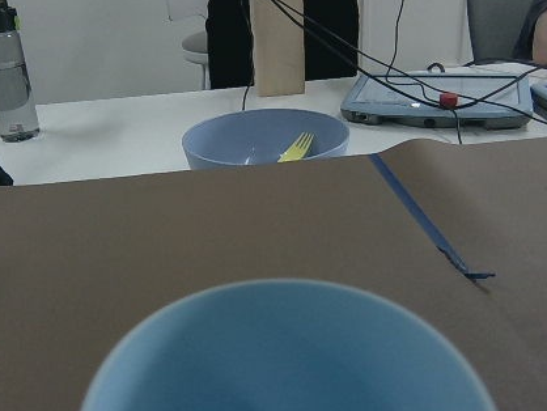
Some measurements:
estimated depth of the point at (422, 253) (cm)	45.0
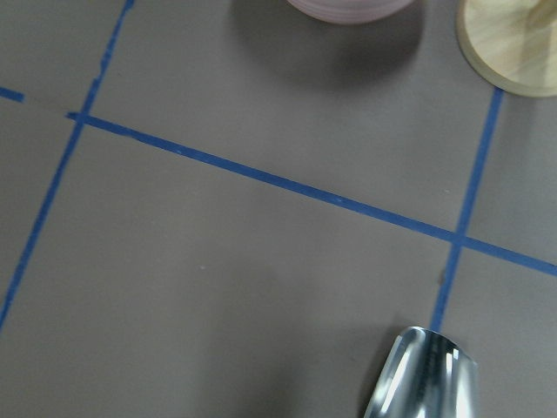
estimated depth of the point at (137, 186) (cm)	41.1
